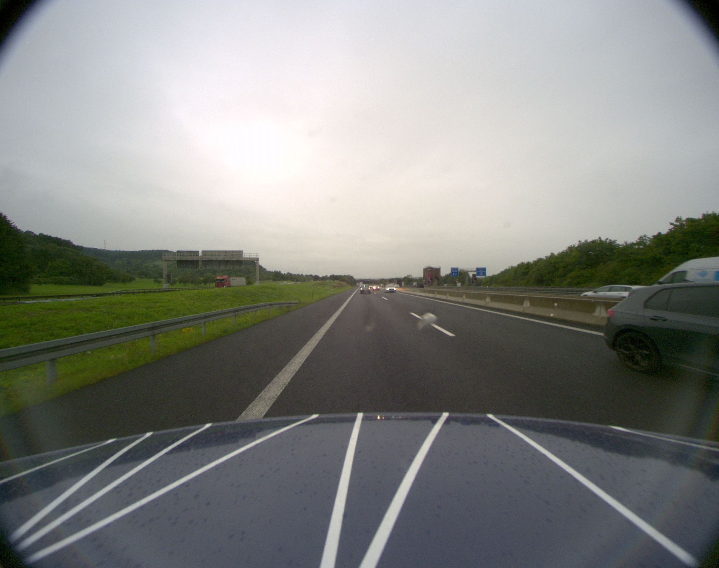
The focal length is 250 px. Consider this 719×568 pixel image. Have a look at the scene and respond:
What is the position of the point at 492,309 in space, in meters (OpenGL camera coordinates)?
(7.35, -1.25, -14.08)

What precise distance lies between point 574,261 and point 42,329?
82.8m

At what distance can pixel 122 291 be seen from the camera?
41.6 m

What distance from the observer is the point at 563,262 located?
224 feet

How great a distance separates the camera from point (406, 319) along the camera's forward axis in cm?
1152

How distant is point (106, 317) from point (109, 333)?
69.1 inches

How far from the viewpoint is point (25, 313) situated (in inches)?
360

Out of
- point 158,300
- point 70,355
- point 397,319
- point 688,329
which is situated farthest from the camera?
point 158,300

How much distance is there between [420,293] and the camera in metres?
32.4

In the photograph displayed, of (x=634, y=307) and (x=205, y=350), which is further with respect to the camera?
(x=205, y=350)

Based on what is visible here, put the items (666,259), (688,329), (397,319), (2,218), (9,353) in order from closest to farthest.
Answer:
1. (688,329)
2. (9,353)
3. (397,319)
4. (666,259)
5. (2,218)

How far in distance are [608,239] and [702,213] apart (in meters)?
18.2

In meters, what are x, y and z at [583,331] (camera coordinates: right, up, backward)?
(4.34, -0.86, -4.92)

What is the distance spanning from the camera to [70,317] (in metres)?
9.19

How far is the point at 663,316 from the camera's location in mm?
4406

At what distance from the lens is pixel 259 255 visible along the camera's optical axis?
56.8 meters

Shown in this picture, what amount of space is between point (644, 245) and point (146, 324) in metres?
74.2

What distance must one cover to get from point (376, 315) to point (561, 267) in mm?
75184

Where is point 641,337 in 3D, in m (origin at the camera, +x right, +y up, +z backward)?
(4.33, -0.79, -3.90)

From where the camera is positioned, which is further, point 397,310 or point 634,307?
point 397,310

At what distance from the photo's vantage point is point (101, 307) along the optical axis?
11541mm

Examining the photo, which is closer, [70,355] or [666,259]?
[70,355]

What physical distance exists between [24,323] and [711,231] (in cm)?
7021
